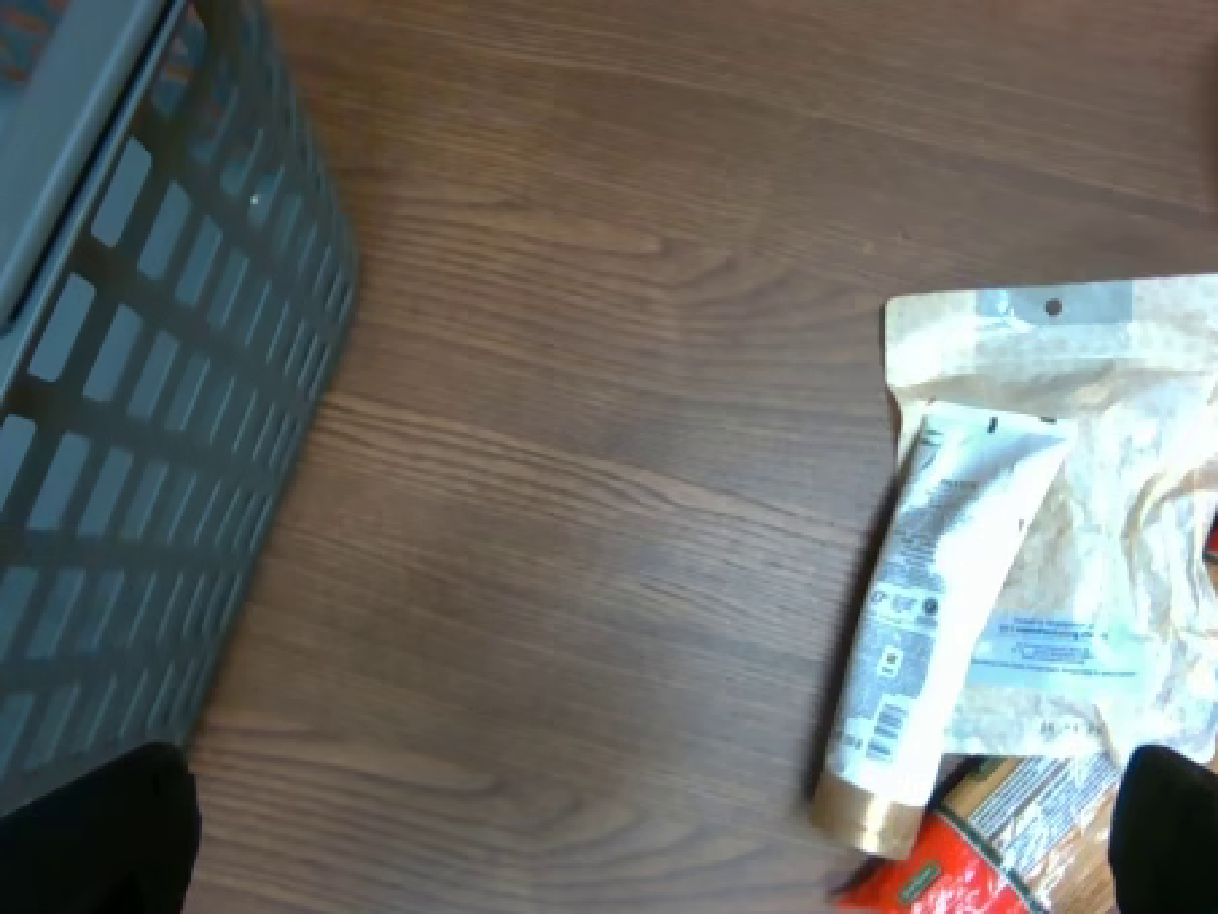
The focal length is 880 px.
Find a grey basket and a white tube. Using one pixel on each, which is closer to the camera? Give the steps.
Grey basket: at (68, 237), depth ≈ 18.5 cm
White tube: at (990, 452), depth ≈ 40.9 cm
Compare the depths: 18.5 < 40.9
Answer: grey basket
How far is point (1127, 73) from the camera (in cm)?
48.5
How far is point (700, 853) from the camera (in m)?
0.419
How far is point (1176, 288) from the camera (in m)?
0.401
